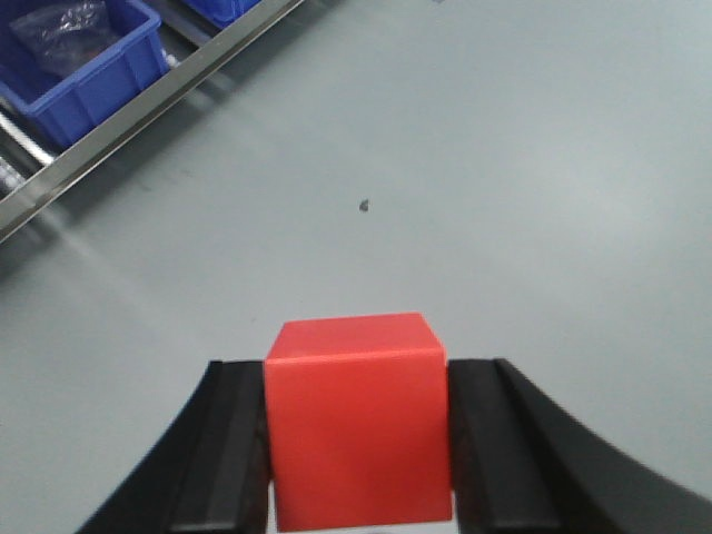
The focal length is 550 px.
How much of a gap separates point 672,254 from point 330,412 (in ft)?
4.503

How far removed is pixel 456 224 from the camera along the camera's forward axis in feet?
4.309

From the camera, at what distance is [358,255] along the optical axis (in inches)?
50.65

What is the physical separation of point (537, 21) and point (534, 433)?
174.1 cm

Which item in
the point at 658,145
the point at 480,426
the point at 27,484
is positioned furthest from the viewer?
the point at 658,145

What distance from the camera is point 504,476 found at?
0.081 meters

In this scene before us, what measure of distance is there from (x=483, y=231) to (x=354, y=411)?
1236 mm

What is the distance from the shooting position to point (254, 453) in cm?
9.0

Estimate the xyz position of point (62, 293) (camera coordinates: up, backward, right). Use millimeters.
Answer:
(-102, -1254, -660)

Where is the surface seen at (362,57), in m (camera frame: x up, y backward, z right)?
(0.542, -1.563, 0.021)

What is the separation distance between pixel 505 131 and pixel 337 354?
141.9cm

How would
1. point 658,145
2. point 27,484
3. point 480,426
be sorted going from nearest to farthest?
point 480,426
point 27,484
point 658,145

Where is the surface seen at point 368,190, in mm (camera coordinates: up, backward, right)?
(142, -1356, 34)

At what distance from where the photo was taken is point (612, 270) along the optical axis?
4.095ft

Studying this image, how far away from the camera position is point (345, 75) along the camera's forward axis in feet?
5.034

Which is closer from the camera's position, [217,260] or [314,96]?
[217,260]

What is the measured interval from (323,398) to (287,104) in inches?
57.56

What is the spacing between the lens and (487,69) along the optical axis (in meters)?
1.526

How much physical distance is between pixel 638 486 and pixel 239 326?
47.11 inches

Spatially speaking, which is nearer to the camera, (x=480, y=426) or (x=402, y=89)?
(x=480, y=426)

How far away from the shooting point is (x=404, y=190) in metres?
1.356

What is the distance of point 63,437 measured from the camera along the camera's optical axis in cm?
112.4

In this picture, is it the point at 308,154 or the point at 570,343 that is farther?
the point at 308,154
